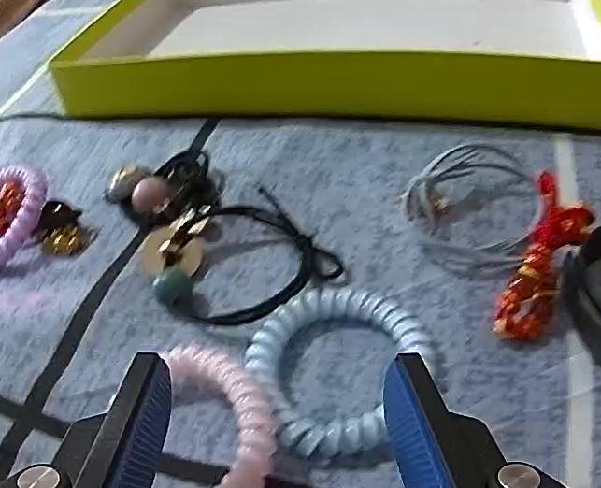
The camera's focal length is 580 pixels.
Nearer to camera: the surface at (386, 144), or the surface at (252, 325)?
=> That's the surface at (252, 325).
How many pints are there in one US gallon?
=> Eight pints
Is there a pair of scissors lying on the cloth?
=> No, there are no scissors in view.
ok so the surface at (203, 123) and the surface at (201, 270), which one is further away from the camera in this shot
=> I think the surface at (203, 123).
What distance separates the surface at (18, 342) from the camera?
=> Approximately 17.8 cm.
When you look at this picture and think about how far things are from the camera, which would you say is nearer, the box seen at (342, 84) or the surface at (120, 8)?
=> Going with the box seen at (342, 84).
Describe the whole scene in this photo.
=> Several hair ties and bands, some coiled and some decorated with beads, are spread out on a bluish-grey cloth with dark and white stripes. A shallow yellow-green box with a pale inside sits behind them. Two gripper fingers with blue ridged pads reach in from the bottom edge.
